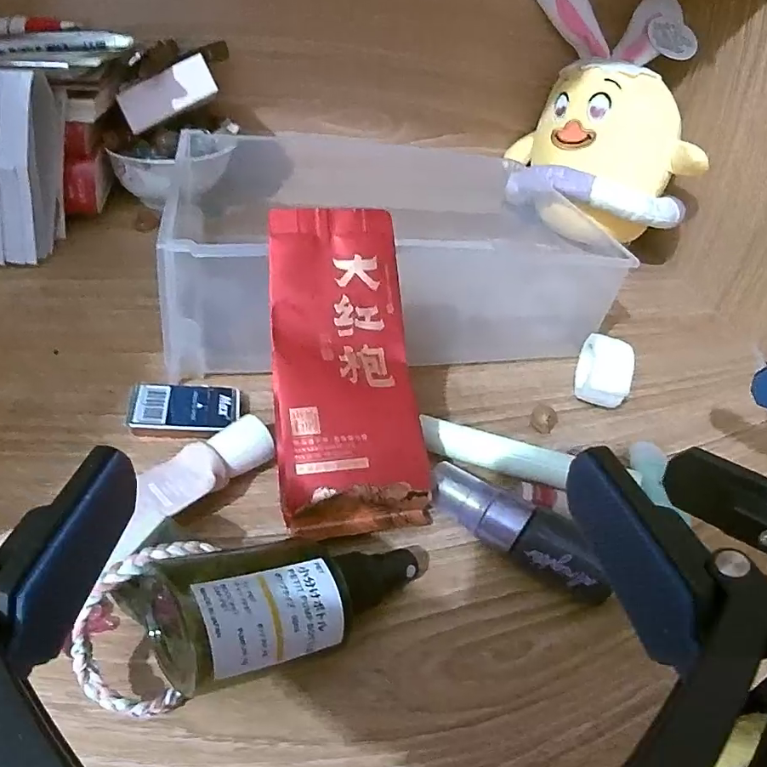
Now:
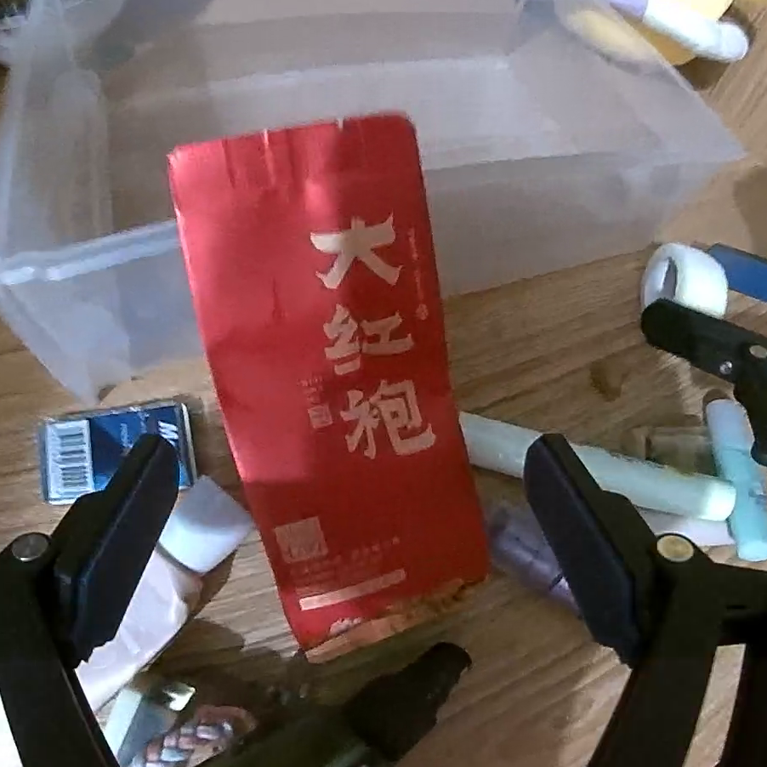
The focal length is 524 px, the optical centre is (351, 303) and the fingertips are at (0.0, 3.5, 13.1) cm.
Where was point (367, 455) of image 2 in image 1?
[351, 381]
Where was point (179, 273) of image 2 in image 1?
[260, 278]
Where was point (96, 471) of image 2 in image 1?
[170, 412]
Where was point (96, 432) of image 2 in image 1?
[175, 394]
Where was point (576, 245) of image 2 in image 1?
[521, 337]
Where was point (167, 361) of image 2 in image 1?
[230, 370]
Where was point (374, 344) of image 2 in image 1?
[362, 322]
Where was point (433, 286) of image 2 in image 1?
[396, 296]
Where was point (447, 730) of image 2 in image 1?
[396, 634]
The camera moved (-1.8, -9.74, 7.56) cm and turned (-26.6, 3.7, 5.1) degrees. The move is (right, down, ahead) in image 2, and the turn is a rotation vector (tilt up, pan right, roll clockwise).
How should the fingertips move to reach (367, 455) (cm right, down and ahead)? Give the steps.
Same point in image 1: (351, 381)
Lens distortion: small
Corrected for the turn = (351, 381) rotated by (26.6, -3.7, -5.1) degrees = (312, 133)
Parallax in y = 133 - 455 = -322 px
Pixels from centre = 133 - 303 = -170 px
Depth = (focal length * move down - pixels from centre * move ahead) / parallax = (524 * (-9.74) - (-170) * 7.56) / (-322) = (-5103.76 - (-1285.2)) / (-322) = -3818.56 / (-322) = 11.9 cm
Right of the camera = (x - centre x) * depth / focal length = (367 - 351) * 11.9 / 524 = 0.4 cm
Down from the camera = (y - centre y) * depth / focal length = (455 - 303) * 11.9 / 524 = 3.5 cm
Offset = (right, down, depth) - fingertips = (0.4, 3.5, 11.9) - (0.0, 3.5, 13.1) = (0.4, 0.0, -1.2) cm
Between the fingers? yes
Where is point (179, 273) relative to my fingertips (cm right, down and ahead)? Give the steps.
Same point in image 1: (260, 278)
Lens distortion: small
Corrected for the turn = (260, 278) rotated by (26.6, -3.7, -5.1) degrees = (194, 18)
Parallax in y = 18 - 273 = -255 px
Pixels from centre = 18 - 303 = -285 px
Depth = (focal length * move down - pixels from centre * move ahead) / parallax = (524 * (-9.74) - (-285) * 7.56) / (-255) = (-5103.76 - (-2154.6)) / (-255) = -2949.16 / (-255) = 11.6 cm
Right of the camera = (x - centre x) * depth / focal length = (179 - 351) * 11.6 / 524 = -3.8 cm
Down from the camera = (y - centre y) * depth / focal length = (273 - 303) * 11.6 / 524 = -0.7 cm
Offset = (right, down, depth) - fingertips = (-3.8, -0.7, 11.6) - (0.0, 3.5, 13.1) = (-3.8, -4.2, -1.5) cm
Between the fingers? no
